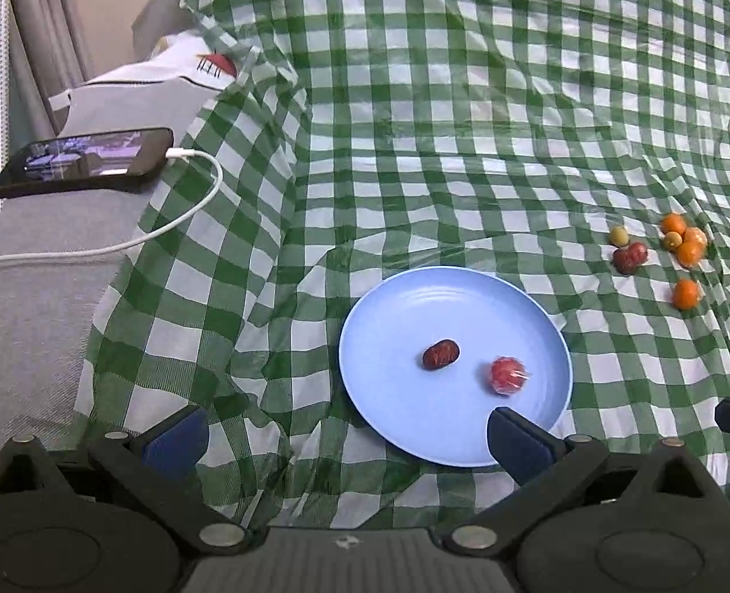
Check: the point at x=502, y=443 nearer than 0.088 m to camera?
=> No.
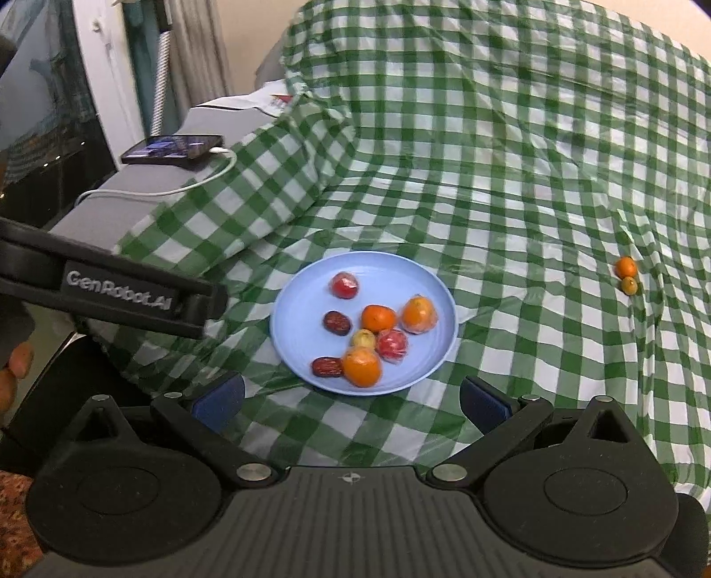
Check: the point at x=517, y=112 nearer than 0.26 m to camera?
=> No.
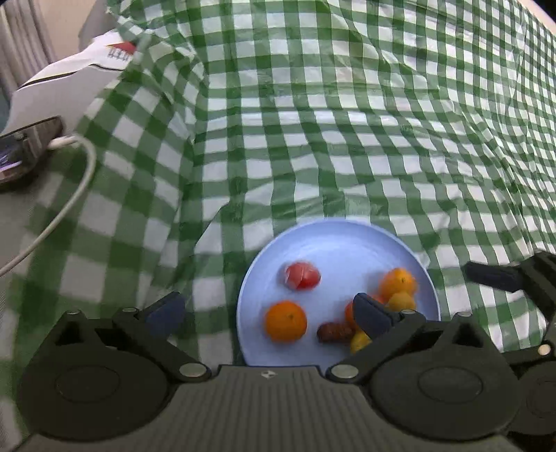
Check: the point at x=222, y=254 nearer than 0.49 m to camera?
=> Yes.
